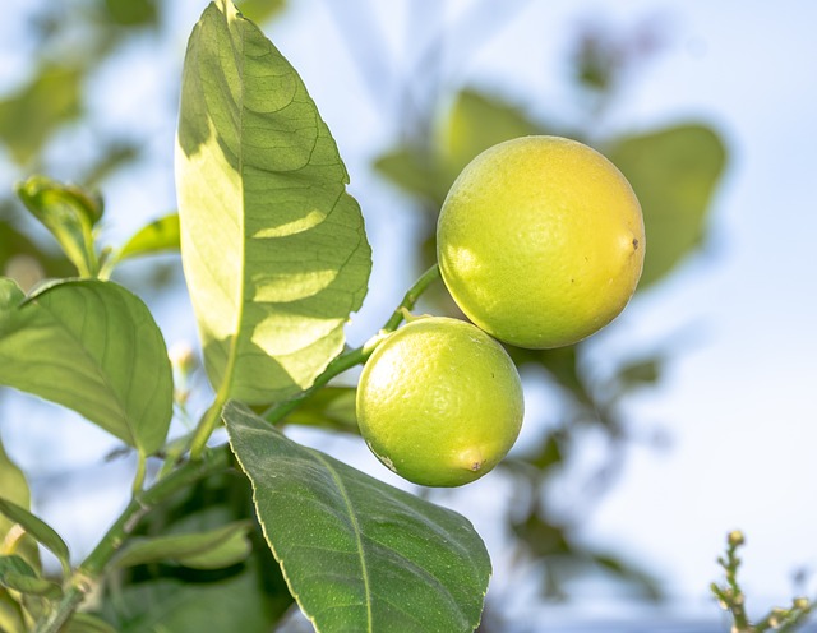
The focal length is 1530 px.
real distance the unripe green lemon seen at (541, 241) to the lemon stem seen at (356, 351) ... 0.053 m.
real distance the leaf seen at (672, 189) to the blurred green leaf seen at (455, 146) ... 0.084 m.
camera range to the surface at (509, 170) ... 0.337 m.
distance from camera to the leaf seen at (672, 189) ... 0.574 m.
the unripe green lemon seen at (541, 241) camera depth ... 0.332 m.
